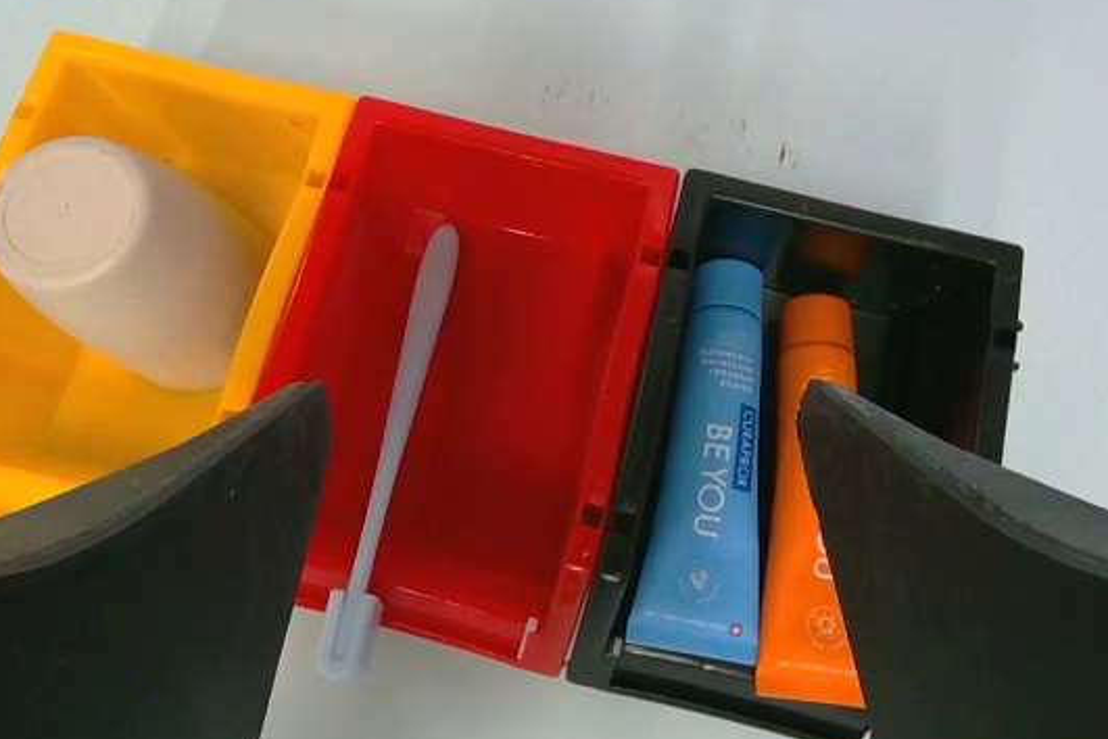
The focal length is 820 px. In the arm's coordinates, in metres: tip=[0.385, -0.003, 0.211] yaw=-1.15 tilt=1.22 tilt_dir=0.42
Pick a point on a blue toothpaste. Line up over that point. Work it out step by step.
Blue toothpaste: at (695, 604)
Spot straight below the gripper: (563, 502)
Error right in the image ≈ 0.045 m
Error up in the image ≈ -0.039 m
Image right, in the arm's axes = (cos(yaw), sin(yaw)) = (cos(-1.15), sin(-1.15)) = (0.408, -0.913)
Image up, in the arm's axes = (-sin(yaw), cos(yaw)) = (0.913, 0.408)
Move = error right × image right + error up × image up = 0.045 × (0.408, -0.913) + (-0.039) × (0.913, 0.408) = (-0.017, -0.057) m
Goal = tip + move = (0.385, -0.003) + (-0.017, -0.057) = (0.368, -0.060) m
Length of the move = √((-0.017)² + (-0.057)²) = 0.059 m
Lined up to begin with (within 0.02 m)? 0.059 ≥ 0.02, so no
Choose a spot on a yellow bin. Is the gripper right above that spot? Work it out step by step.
Yellow bin: at (13, 416)
Spot straight below the gripper: (563, 502)
Error right in the image ≈ -0.215 m
Error up in the image ≈ 0.031 m
Image right, in the arm's axes = (cos(yaw), sin(yaw)) = (cos(-1.15), sin(-1.15)) = (0.408, -0.913)
Image up, in the arm's axes = (-sin(yaw), cos(yaw)) = (0.913, 0.408)
Move = error right × image right + error up × image up = -0.215 × (0.408, -0.913) + 0.031 × (0.913, 0.408) = (-0.059, 0.209) m
Goal = tip + move = (0.385, -0.003) + (-0.059, 0.209) = (0.326, 0.206) m
Length of the move = √((-0.059)² + 0.209²) = 0.217 m
Lined up (within 0.02 m)? 0.217 ≥ 0.02, so no
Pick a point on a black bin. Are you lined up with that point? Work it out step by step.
Black bin: at (931, 293)
Spot straight below the gripper: (563, 502)
Error right in the image ≈ 0.140 m
Error up in the image ≈ 0.073 m
Image right, in the arm's axes = (cos(yaw), sin(yaw)) = (cos(-1.15), sin(-1.15)) = (0.408, -0.913)
Image up, in the arm's axes = (-sin(yaw), cos(yaw)) = (0.913, 0.408)
Move = error right × image right + error up × image up = 0.140 × (0.408, -0.913) + 0.073 × (0.913, 0.408) = (0.124, -0.098) m
Goal = tip + move = (0.385, -0.003) + (0.124, -0.098) = (0.509, -0.101) m
Length of the move = √(0.124² + (-0.098)²) = 0.158 m
Lined up (within 0.02 m)? 0.158 ≥ 0.02, so no
